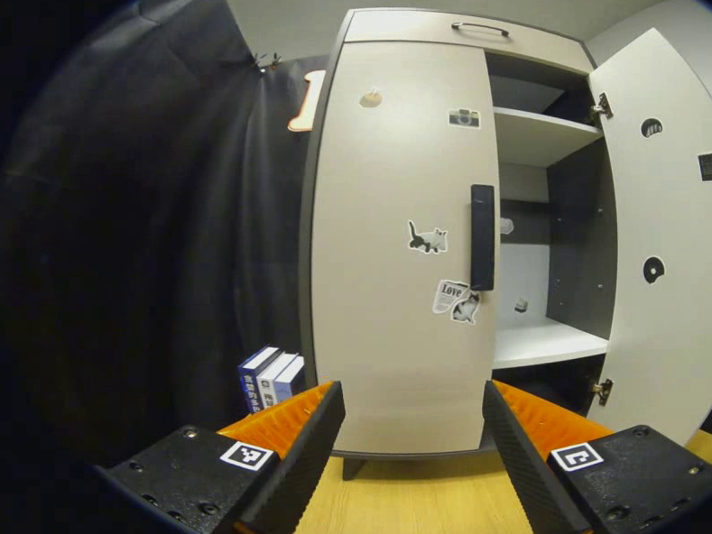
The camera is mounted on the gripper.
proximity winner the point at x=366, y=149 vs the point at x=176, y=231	the point at x=366, y=149
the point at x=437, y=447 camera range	0.38 m
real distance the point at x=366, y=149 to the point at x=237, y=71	0.75 m
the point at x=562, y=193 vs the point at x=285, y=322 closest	the point at x=562, y=193
